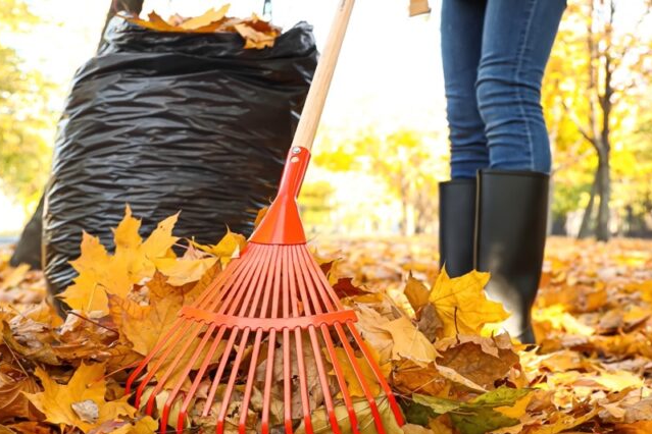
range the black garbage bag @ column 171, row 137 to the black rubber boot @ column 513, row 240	0.74 meters
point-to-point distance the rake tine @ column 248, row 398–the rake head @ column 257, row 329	0.09 meters
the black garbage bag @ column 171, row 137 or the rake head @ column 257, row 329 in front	the rake head
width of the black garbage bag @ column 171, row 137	0.52 meters
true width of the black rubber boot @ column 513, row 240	0.13 meters
